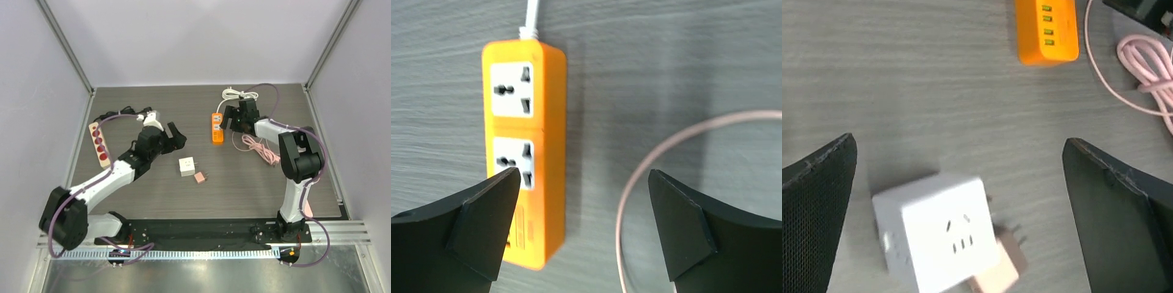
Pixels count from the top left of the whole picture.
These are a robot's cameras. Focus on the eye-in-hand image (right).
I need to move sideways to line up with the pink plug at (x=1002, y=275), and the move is 27mm right.
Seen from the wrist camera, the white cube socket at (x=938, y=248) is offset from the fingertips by 17mm left.
